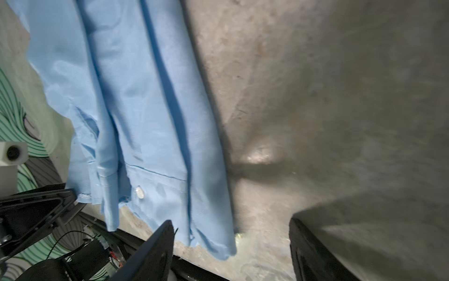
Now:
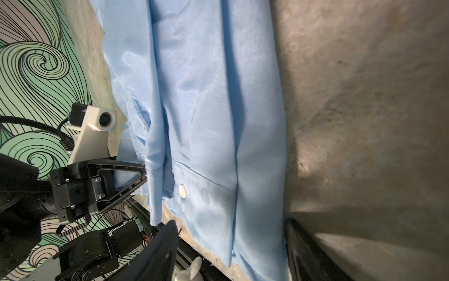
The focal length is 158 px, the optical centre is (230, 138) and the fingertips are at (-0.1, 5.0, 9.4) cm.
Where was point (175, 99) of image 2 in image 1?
[121, 106]
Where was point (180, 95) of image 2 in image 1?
[126, 102]
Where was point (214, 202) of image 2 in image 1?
[170, 193]
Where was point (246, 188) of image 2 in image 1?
[195, 174]
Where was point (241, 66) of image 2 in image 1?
[171, 75]
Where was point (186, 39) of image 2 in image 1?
[124, 50]
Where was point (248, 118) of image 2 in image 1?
[185, 117]
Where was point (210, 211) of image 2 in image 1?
[167, 202]
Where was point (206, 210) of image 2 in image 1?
[164, 203]
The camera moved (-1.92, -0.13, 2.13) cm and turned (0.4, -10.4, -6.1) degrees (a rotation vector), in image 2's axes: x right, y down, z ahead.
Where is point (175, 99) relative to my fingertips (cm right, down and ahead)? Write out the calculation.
Match in image 1: (121, 106)
Lens distortion: small
Corrected for the turn = (121, 106) rotated by (-0.4, 10.4, 6.1) degrees = (162, 101)
Shift in x = 162 − 175 = -13 px
Pixels from centre = 162 − 230 = -68 px
Depth = (focal length × move right − pixels from centre × move ahead) ÷ shift = (158 × (-1.92) − (-68) × 2.13) ÷ (-13) = (-303.36 − (-144.84)) ÷ (-13) = -158.52 ÷ (-13) = 12.2 cm
Right of the camera ≈ -4.3 cm
Down from the camera ≈ -2.8 cm
From the fingertips = (right, down, depth) − fingertips = (-4.3, -2.8, 12.2) − (-0.1, 5.0, 9.4) = (-4.2, -7.8, 2.8) cm
Between the fingers? no
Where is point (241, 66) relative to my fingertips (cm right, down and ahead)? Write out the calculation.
Match in image 1: (171, 75)
Lens distortion: small
Corrected for the turn = (171, 75) rotated by (-0.4, 10.4, 6.1) degrees = (208, 75)
Shift in x = 208 − 241 = -33 px
Pixels from centre = 208 − 230 = -22 px
Depth = (focal length × move right − pixels from centre × move ahead) ÷ shift = (158 × (-1.92) − (-22) × 2.13) ÷ (-33) = (-303.36 − (-46.86)) ÷ (-33) = -256.5 ÷ (-33) = 7.8 cm
Right of the camera ≈ 0.6 cm
Down from the camera ≈ -3.3 cm
From the fingertips = (right, down, depth) − fingertips = (0.6, -3.3, 7.8) − (-0.1, 5.0, 9.4) = (0.7, -8.3, -1.6) cm
Between the fingers? no
